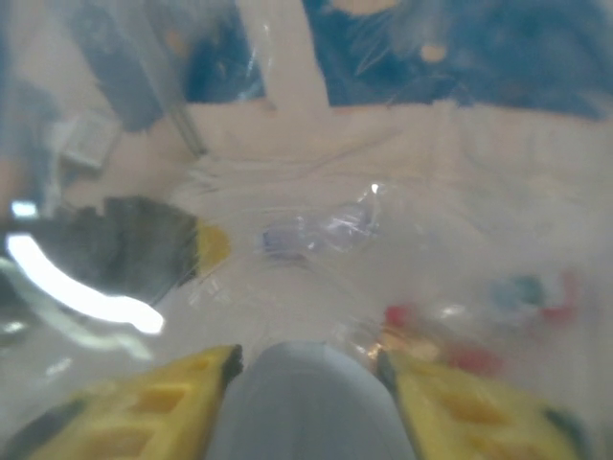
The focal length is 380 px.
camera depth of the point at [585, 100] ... 438 mm
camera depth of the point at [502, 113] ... 498 mm
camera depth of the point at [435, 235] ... 535 mm
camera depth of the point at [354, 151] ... 678 mm
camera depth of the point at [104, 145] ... 246 mm
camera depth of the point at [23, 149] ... 632 mm
